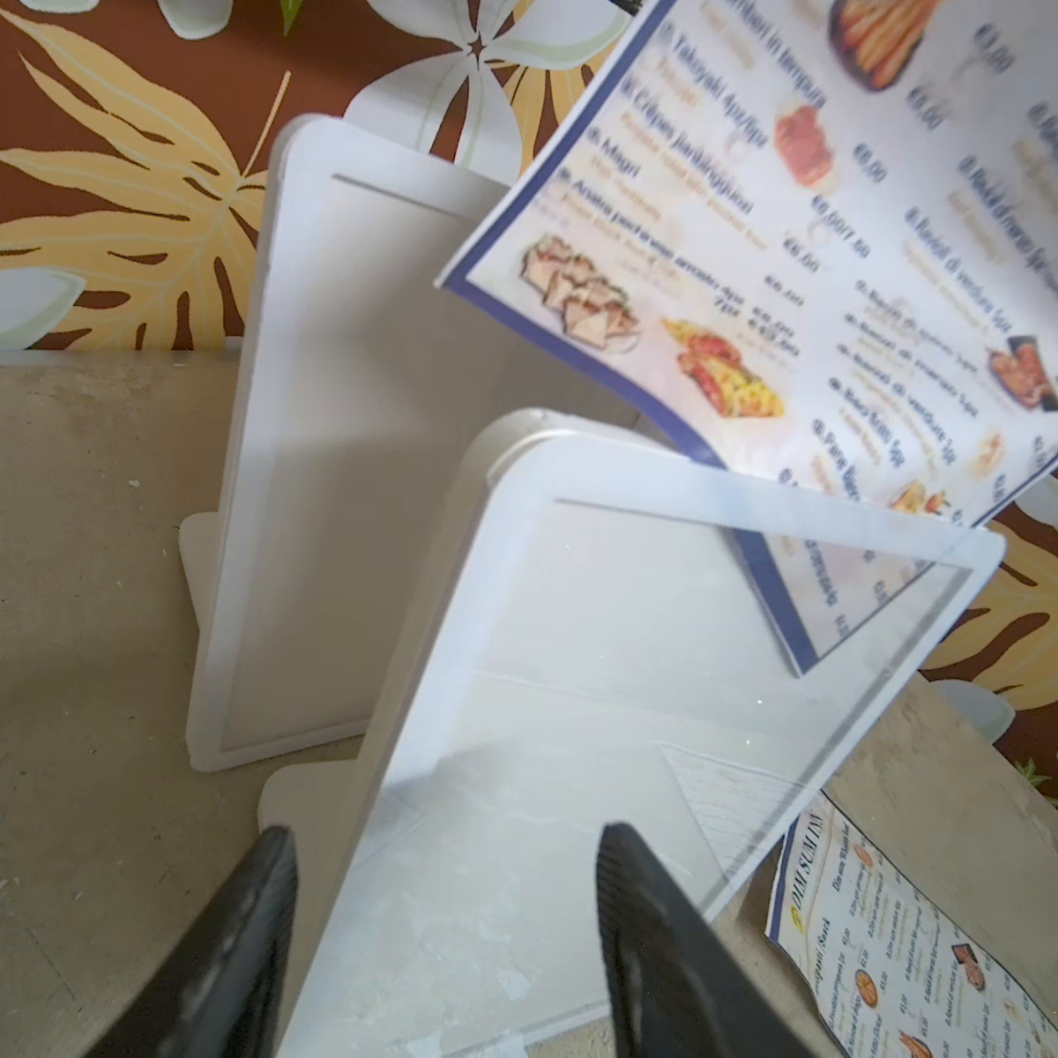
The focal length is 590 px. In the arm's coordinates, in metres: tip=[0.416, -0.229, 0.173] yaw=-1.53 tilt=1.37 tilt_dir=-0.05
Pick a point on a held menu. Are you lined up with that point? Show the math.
Held menu: at (830, 274)
Going straight down, the gripper lands at: (325, 997)
Offset right in the picture: about 0.057 m
Offset up in the picture: about 0.097 m
Picture right, in the arm's axes = (cos(yaw), sin(yaw)) = (cos(-1.53), sin(-1.53)) = (0.041, -0.999)
Picture up, in the arm's axes = (-sin(yaw), cos(yaw)) = (0.999, 0.041)
Move = offset right * picture right + offset up * picture up = 0.057 * (0.041, -0.999) + 0.097 * (0.999, 0.041) = (0.099, -0.053) m
New position = tip + move = (0.416, -0.229) + (0.099, -0.053) = (0.515, -0.282) m
Distance to move = sqrt(0.099^2 + (-0.053)^2) = 0.112 m
Lined up (within 0.02 m)? 0.112 >= 0.02, so no
